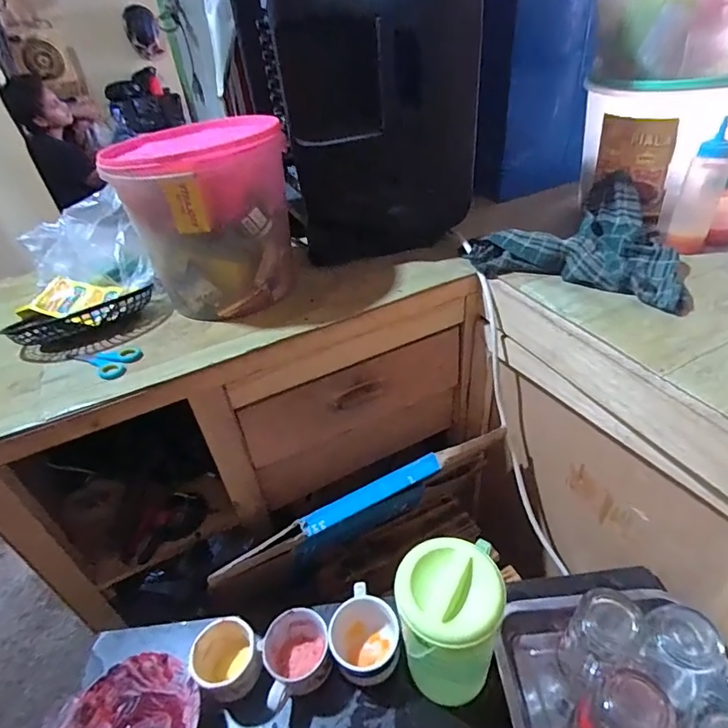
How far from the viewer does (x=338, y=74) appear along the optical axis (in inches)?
28.53

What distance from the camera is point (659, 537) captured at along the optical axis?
2.210 ft

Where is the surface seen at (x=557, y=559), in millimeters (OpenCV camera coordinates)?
(342, 344, 838)

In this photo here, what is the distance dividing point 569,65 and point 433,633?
1153 mm

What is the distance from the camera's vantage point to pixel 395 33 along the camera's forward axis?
70.1cm

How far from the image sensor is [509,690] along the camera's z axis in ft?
1.778

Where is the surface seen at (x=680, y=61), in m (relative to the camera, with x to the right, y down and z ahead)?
(0.465, -0.444, 0.697)

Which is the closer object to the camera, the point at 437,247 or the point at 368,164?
the point at 368,164

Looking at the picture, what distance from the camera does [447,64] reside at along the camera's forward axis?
2.484ft

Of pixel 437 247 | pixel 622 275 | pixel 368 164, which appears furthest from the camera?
pixel 437 247

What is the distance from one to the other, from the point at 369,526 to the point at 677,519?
47.2 cm

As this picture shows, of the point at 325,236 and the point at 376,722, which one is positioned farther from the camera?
the point at 325,236

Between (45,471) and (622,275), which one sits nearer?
(622,275)

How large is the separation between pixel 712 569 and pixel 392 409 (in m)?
0.525

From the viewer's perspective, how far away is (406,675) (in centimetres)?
59.3

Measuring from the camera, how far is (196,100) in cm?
146.9

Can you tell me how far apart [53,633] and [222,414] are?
51.25 inches

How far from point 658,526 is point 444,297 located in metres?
0.458

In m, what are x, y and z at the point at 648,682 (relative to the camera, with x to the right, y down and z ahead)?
(0.282, 0.316, 0.471)

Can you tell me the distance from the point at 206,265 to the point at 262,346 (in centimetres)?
15.7

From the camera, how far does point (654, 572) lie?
0.682m

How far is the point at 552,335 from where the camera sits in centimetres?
68.1

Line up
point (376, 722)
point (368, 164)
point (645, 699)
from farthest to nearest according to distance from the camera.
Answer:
point (368, 164), point (376, 722), point (645, 699)
